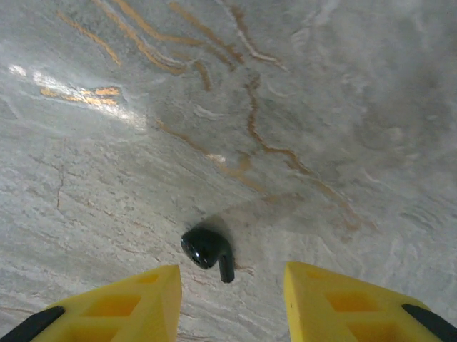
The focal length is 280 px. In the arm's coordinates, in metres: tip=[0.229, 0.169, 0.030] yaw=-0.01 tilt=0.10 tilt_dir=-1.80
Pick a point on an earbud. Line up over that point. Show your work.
Earbud: pixel (203, 245)
Where the gripper would land: (232, 234)
Gap right in the image ~ -0.011 m
Gap up in the image ~ 0.001 m
Image right, in the arm's axes = (cos(yaw), sin(yaw)) = (cos(-0.01), sin(-0.01)) = (1.000, -0.010)
Image up, in the arm's axes = (-sin(yaw), cos(yaw)) = (0.010, 1.000)
Move = gap right * image right + gap up * image up = -0.011 * (1.000, -0.010) + 0.001 * (0.010, 1.000) = (-0.011, 0.001) m
New position = tip + move = (0.229, 0.169) + (-0.011, 0.001) = (0.218, 0.170) m
Distance to move = sqrt((-0.011)**2 + 0.001**2) = 0.011 m
Lined up already (within 0.02 m)? 0.011 < 0.02, so yes
